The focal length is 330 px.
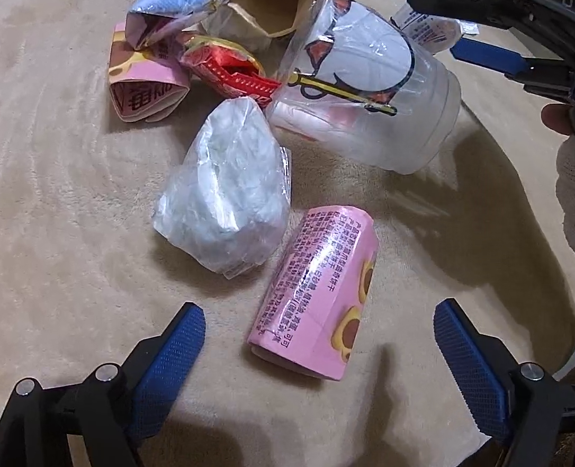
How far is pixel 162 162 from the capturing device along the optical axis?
0.139 metres

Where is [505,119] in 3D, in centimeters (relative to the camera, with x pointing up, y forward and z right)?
(12.6, 28.8, 24.0)

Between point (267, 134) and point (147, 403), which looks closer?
point (147, 403)

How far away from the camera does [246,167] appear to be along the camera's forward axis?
100mm

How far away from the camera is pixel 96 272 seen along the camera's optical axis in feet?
0.368

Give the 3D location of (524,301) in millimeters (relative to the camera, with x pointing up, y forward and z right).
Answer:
(-49, 180, 162)

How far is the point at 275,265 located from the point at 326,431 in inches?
2.92

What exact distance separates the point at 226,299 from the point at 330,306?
0.139 ft

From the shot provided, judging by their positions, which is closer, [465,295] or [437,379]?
[437,379]

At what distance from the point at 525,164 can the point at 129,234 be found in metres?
0.336

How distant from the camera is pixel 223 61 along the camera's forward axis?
0.342ft

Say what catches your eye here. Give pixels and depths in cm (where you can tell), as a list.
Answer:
- pink carton (144, 90): 13.2 cm
- red wrapper (226, 71): 10.3 cm
- crumpled clear bag (226, 196)
- blue wrapper (173, 5): 11.4 cm
- beige bed (3, 185)
- clear plastic cup (364, 95)

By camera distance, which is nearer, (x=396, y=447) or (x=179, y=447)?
(x=179, y=447)

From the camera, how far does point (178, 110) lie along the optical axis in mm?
151

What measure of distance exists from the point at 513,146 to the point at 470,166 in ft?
0.358

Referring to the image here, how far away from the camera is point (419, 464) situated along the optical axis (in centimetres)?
12.1

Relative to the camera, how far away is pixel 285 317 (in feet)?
0.348

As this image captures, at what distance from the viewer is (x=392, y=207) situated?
0.169m
